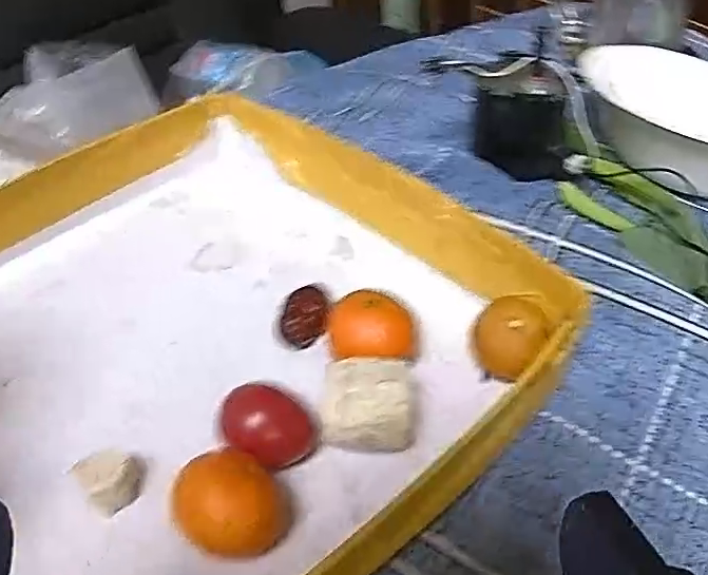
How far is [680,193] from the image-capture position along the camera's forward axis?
36.1 cm

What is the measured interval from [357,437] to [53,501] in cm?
10.9

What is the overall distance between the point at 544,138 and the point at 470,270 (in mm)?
119

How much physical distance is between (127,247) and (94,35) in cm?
79.6

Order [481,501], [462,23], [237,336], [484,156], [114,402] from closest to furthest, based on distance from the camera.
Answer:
[481,501], [114,402], [237,336], [484,156], [462,23]

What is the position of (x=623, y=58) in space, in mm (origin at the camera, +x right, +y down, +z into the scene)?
(187, -156, 400)

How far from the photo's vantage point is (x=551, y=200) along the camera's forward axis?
1.129 ft

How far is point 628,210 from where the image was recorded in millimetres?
327

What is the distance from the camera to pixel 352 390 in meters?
0.210

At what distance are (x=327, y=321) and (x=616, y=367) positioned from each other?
0.408ft

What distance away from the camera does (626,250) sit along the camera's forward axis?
30.5cm

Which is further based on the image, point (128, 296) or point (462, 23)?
point (462, 23)

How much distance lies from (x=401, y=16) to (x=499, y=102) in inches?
45.52

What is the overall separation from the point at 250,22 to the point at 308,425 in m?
1.078

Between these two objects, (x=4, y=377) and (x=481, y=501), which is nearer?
(x=481, y=501)

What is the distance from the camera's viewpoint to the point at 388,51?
49.4 centimetres

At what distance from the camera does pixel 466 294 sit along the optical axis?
0.914 ft

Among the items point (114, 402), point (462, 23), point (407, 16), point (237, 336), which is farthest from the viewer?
point (407, 16)

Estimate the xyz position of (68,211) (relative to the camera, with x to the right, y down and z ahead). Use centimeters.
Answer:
(-14.3, -3.9, 30.3)

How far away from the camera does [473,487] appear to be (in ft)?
0.710

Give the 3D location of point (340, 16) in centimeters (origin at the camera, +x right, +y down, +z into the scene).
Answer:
(-1.8, -53.7, 121.1)

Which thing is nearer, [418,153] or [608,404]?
[608,404]

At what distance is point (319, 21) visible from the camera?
1.200 metres
